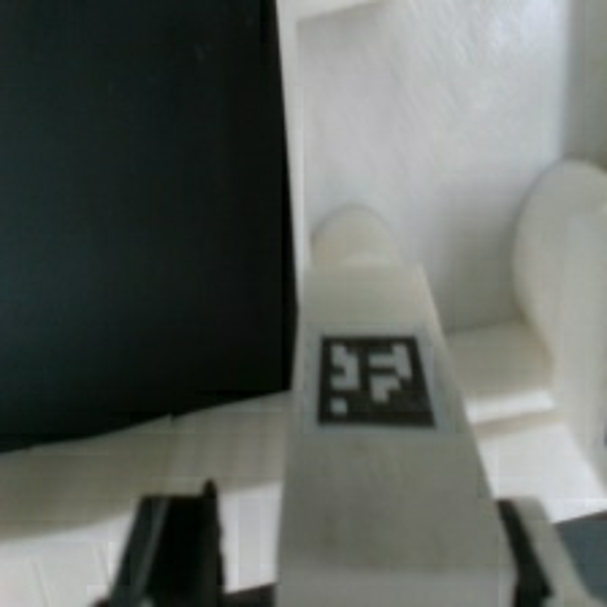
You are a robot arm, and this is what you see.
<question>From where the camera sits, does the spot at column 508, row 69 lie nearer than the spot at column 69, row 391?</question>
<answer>yes</answer>
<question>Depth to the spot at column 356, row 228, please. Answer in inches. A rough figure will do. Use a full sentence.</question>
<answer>From where the picture was taken, the spot at column 356, row 228 is about 5 inches away.</answer>
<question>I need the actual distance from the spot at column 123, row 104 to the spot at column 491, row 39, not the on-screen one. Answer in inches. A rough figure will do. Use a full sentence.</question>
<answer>The spot at column 491, row 39 lies at a distance from the spot at column 123, row 104 of about 4 inches.</answer>
